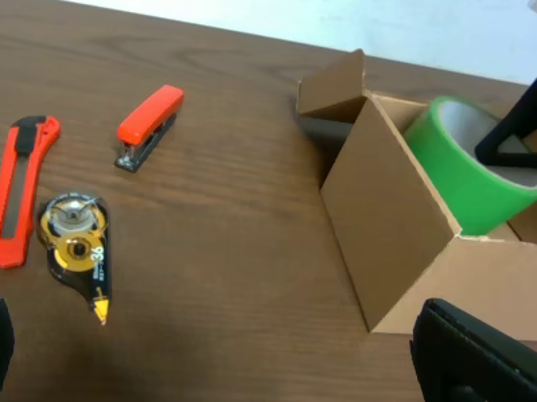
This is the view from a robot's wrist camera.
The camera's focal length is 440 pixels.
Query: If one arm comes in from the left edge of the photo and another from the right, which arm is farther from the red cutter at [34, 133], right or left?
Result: right
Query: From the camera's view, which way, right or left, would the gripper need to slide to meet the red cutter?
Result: left
